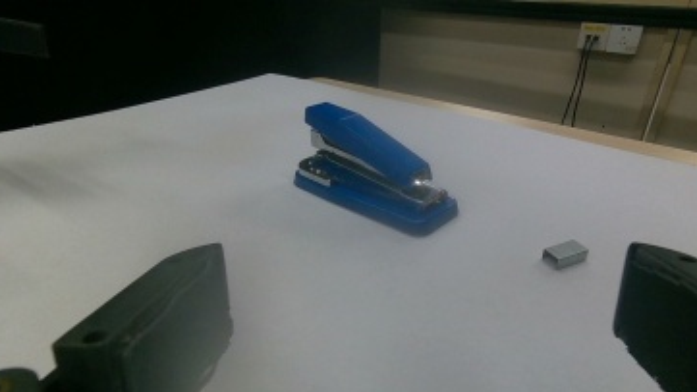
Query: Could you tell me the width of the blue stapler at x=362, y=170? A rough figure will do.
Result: Approximately 6 cm.
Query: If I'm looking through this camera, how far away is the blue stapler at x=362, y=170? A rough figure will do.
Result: Approximately 31 cm.
